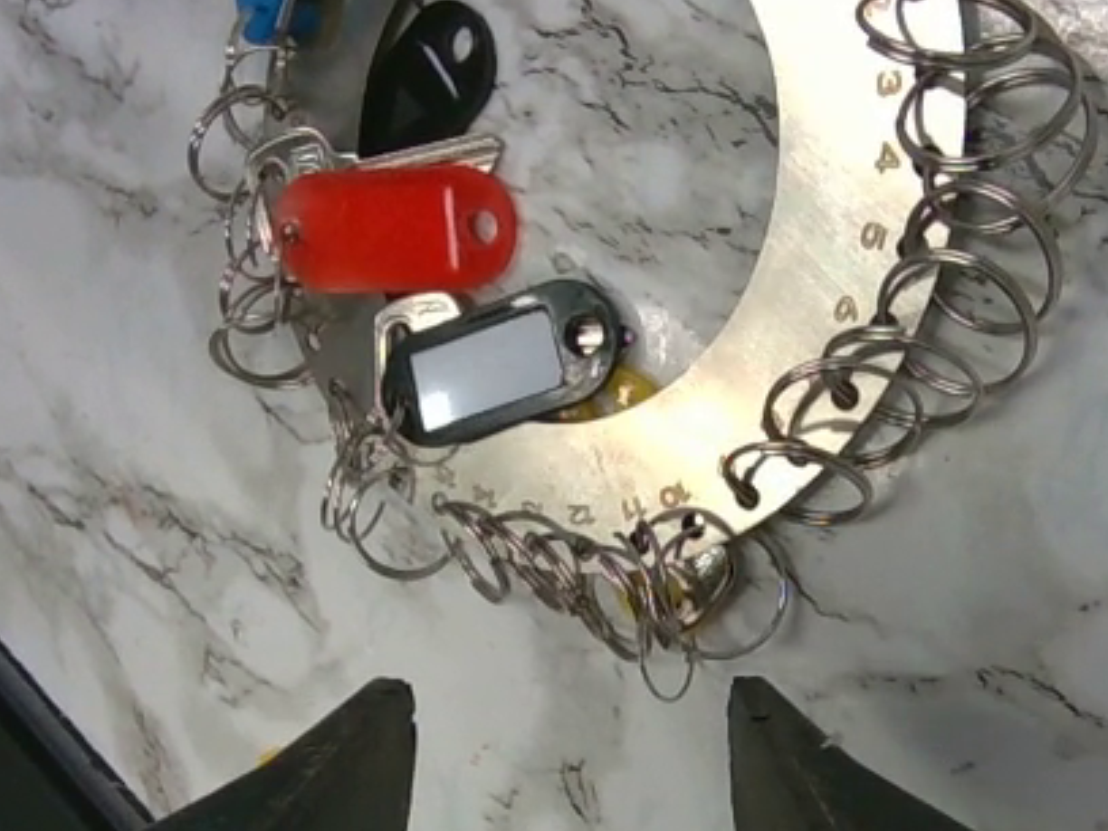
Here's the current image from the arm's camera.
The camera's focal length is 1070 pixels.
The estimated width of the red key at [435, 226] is 0.02 meters.
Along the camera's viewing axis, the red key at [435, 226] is 0.19 meters out.
